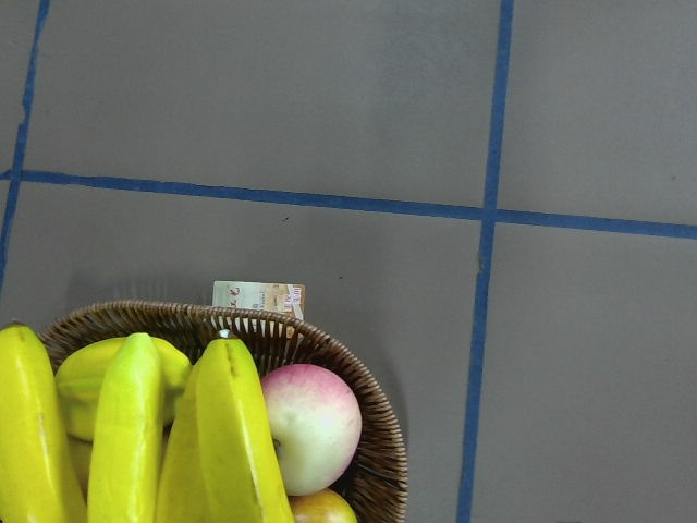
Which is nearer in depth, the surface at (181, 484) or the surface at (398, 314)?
the surface at (181, 484)

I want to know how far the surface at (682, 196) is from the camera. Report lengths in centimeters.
37.9 cm

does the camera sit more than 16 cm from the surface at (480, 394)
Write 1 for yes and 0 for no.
1

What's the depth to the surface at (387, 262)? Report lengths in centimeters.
39.8 cm

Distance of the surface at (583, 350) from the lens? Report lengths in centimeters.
37.8 cm

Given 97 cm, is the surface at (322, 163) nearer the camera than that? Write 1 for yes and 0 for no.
1

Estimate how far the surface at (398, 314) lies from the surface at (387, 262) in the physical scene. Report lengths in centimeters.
4.2 cm

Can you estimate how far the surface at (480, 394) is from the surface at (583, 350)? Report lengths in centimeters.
8.3 cm

